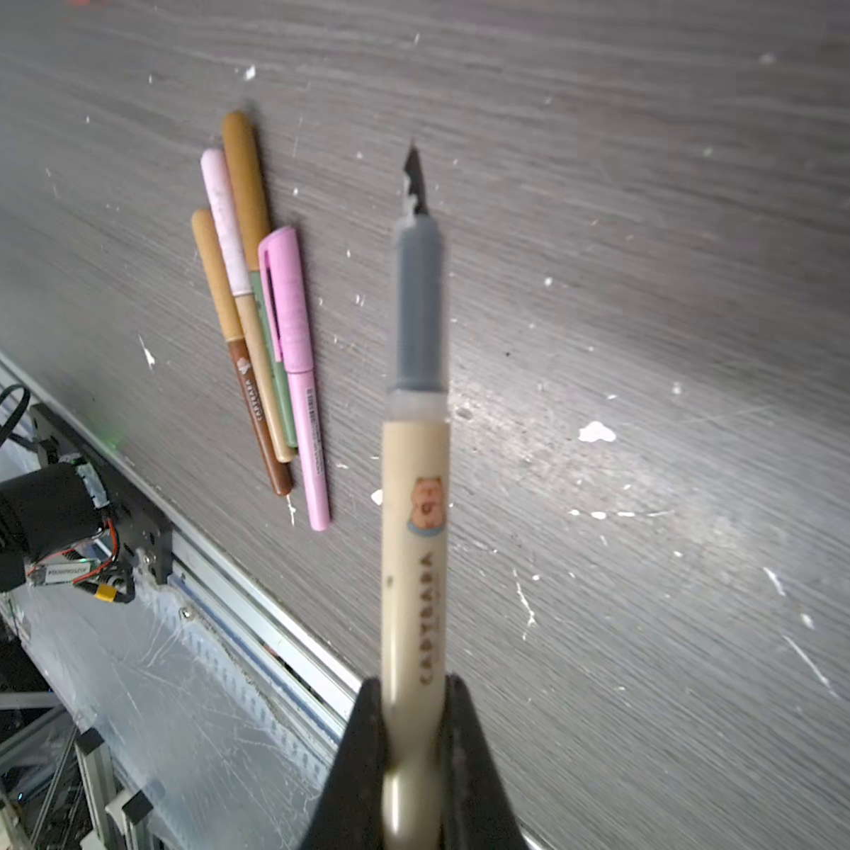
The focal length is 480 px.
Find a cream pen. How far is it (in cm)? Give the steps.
Location: (415, 452)
Endpoints: (383, 498), (447, 498)
Size in the image = 447 - 383 = 64 px
Physical size ≈ 1.0 cm
Depth = focal length · physical size / size in the image = 480 · 1.0 / 64 = 7.5 cm
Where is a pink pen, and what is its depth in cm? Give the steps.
Location: (278, 252)
Endpoints: (275, 230), (316, 530)
Size in the image = √((316 - 275)² + (530 - 230)²) = 303 px
Physical size ≈ 13.6 cm
Depth = focal length · physical size / size in the image = 480 · 13.6 / 303 = 21.5 cm
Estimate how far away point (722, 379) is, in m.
0.14
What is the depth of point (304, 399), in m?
0.23
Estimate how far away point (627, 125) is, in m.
0.13
